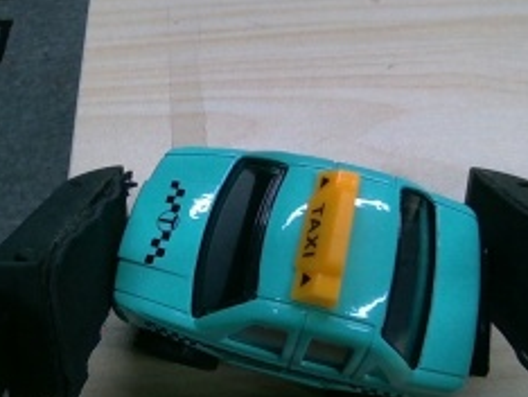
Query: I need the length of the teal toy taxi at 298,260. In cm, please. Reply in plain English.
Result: In the real world, the longest dimension of the teal toy taxi at 298,260 is about 5.6 cm.
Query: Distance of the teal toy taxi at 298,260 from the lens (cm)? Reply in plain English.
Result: The distance from the camera to the teal toy taxi at 298,260 is 7.0 cm.
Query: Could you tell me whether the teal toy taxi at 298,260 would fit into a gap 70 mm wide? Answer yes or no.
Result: Yes.
